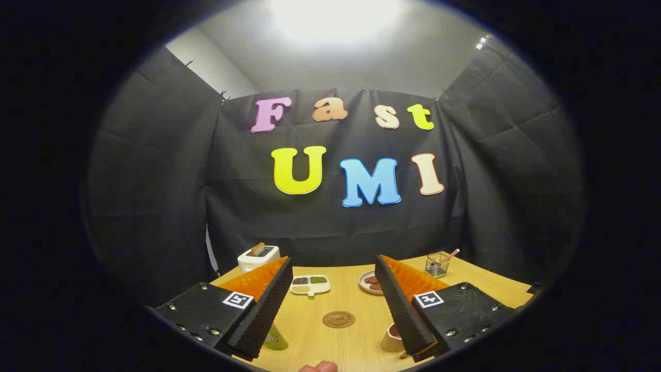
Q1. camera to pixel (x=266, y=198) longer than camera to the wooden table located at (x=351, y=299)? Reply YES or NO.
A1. YES.

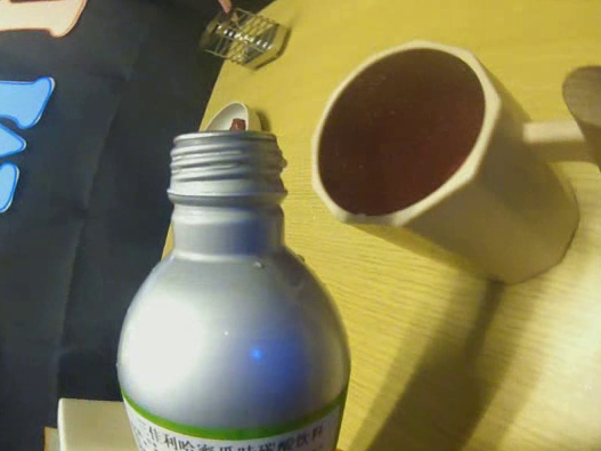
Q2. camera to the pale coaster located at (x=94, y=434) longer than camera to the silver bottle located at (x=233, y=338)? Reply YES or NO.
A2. YES.

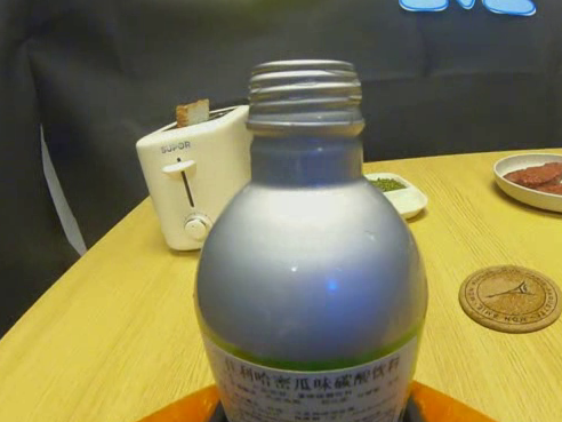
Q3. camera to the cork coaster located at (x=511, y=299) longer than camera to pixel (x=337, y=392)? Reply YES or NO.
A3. YES.

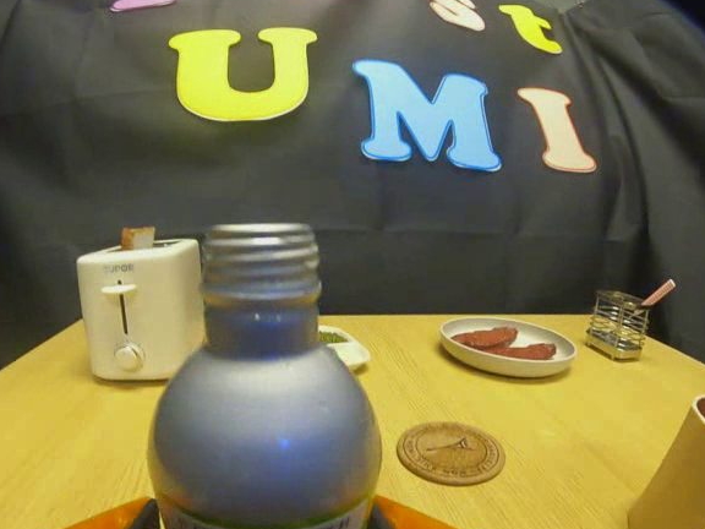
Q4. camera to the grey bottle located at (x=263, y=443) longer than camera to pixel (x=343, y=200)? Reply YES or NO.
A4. NO.

